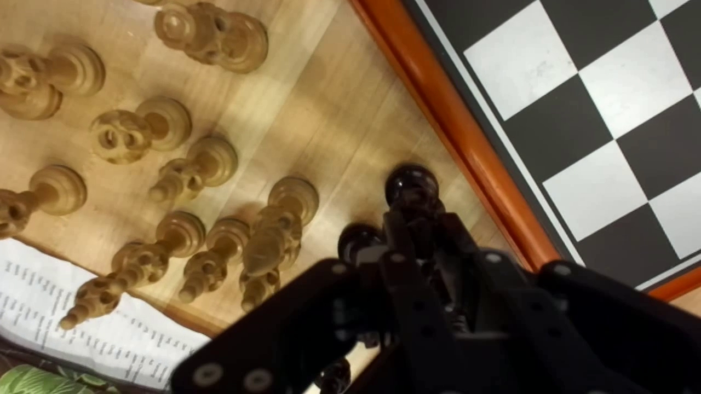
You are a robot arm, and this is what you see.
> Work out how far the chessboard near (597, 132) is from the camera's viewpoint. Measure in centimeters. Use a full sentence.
The chessboard near (597, 132) sits 20.1 cm from the camera.
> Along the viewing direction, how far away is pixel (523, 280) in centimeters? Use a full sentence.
The depth of pixel (523, 280) is 11.4 cm.
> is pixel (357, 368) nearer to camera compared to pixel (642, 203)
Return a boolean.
false
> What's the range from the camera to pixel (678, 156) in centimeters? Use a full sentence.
From where the picture was taken, pixel (678, 156) is about 20.2 cm away.
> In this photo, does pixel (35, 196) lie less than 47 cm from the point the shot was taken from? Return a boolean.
true
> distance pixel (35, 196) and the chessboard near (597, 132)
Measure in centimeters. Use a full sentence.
The vector from pixel (35, 196) to the chessboard near (597, 132) has a length of 30.2 cm.
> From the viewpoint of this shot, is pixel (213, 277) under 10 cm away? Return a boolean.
false
